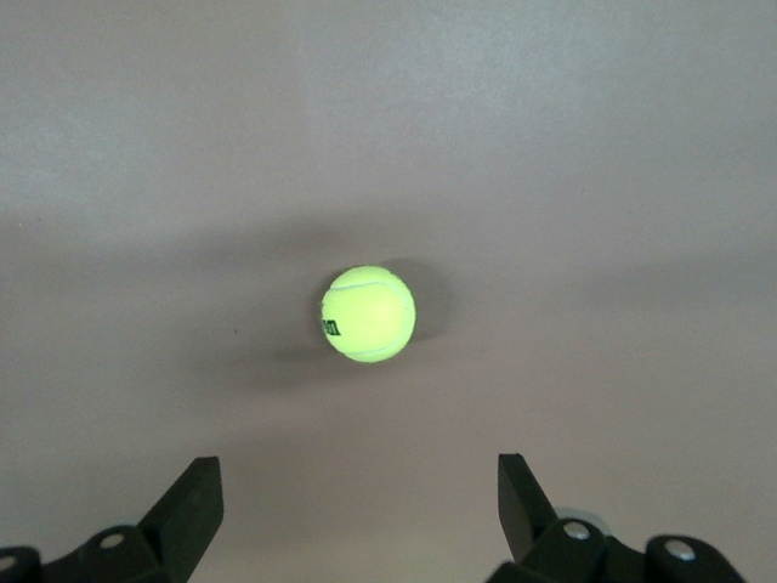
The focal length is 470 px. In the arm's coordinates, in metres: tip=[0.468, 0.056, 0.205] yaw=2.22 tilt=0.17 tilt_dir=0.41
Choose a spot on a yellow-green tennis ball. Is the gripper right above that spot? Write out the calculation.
Yellow-green tennis ball: pixel (368, 306)
Where the gripper would land: (381, 320)
Offset right in the image ≈ -0.008 m
Offset up in the image ≈ 0.009 m
Image right, in the arm's axes = (cos(yaw), sin(yaw)) = (cos(2.22), sin(2.22)) = (-0.605, 0.797)
Image up, in the arm's axes = (-sin(yaw), cos(yaw)) = (-0.797, -0.605)
Move = offset right × image right + offset up × image up = -0.008 × (-0.605, 0.797) + 0.009 × (-0.797, -0.605) = (-0.002, -0.012) m
Goal = tip + move = (0.468, 0.056) + (-0.002, -0.012) = (0.466, 0.044) m
Length of the move = √((-0.002)² + (-0.012)²) = 0.012 m
Lined up (within 0.02 m)? 0.012 < 0.02, so yes
